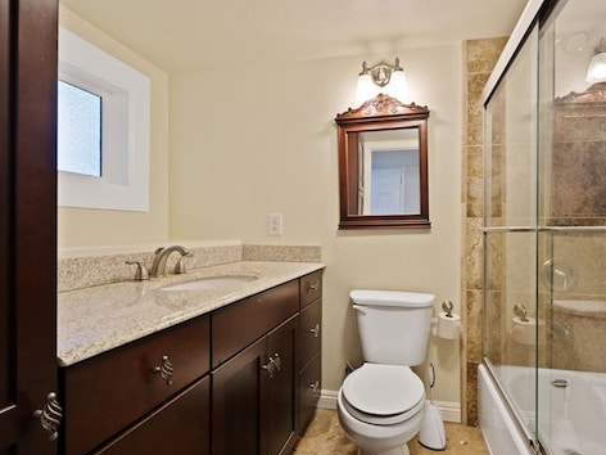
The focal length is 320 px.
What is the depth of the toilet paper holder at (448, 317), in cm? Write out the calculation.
Edge pixels: (450, 300), (446, 339)
Actual size ≈ 21.0 cm
Apparent size = √((450 − 446)² + (339 − 300)²) = 39 px
Distance = focal length × actual size ÷ apparent size = 320 × 21.0 ÷ 39 = 172.3 cm
